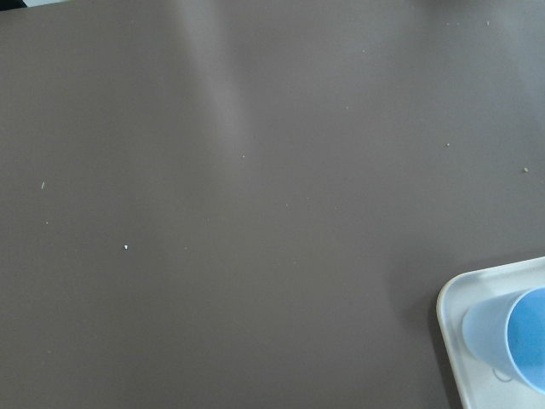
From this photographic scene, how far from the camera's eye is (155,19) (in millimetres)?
390

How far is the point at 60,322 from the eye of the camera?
327 millimetres

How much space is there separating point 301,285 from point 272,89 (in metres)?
0.185

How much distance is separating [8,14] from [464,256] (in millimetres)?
489

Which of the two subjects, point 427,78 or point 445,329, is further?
point 427,78

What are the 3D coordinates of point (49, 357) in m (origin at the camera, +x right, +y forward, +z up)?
(-0.182, 0.321, -0.123)

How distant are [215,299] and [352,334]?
0.118 metres

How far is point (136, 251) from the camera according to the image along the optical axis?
341 millimetres

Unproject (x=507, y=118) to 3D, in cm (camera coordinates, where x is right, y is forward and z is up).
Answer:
(22.3, 37.7, 8.4)

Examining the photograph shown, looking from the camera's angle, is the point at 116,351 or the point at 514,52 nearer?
the point at 116,351

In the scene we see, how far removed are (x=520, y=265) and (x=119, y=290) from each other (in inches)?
13.64

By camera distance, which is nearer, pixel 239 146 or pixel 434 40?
pixel 239 146

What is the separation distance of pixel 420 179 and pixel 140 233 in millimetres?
255

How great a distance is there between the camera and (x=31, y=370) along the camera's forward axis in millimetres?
319

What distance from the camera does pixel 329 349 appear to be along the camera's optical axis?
0.329 metres

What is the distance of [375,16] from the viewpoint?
1.302 feet

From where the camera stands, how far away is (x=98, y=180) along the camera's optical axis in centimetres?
35.4

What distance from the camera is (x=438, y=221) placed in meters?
0.354

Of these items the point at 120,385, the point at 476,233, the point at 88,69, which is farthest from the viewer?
the point at 88,69

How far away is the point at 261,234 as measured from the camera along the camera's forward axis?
1.140ft

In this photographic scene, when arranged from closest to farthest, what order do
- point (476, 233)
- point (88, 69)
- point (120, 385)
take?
point (120, 385)
point (476, 233)
point (88, 69)

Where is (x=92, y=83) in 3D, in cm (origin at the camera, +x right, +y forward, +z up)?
(-17.0, 37.3, 11.6)

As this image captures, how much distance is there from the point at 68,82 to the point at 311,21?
241 mm
